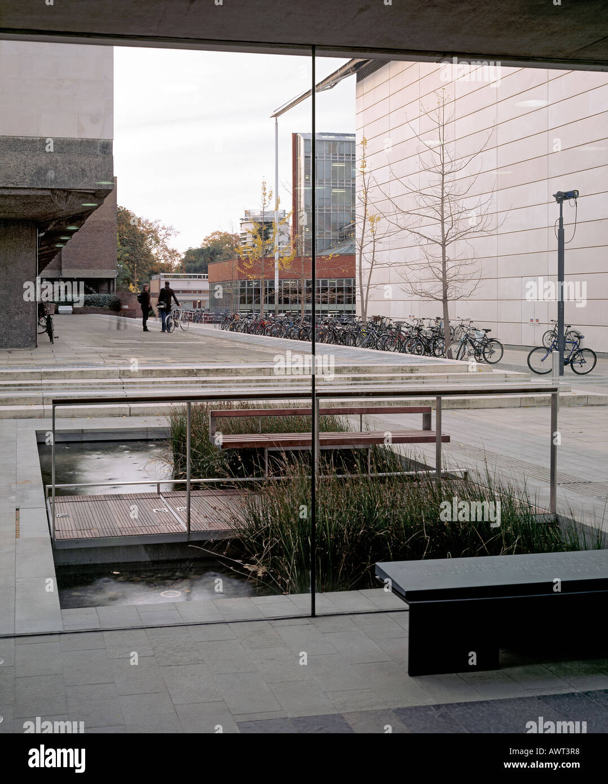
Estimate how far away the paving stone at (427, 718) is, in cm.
303.5
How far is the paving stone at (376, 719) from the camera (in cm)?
301.0
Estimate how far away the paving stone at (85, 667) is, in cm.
351.0
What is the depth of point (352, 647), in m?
3.783
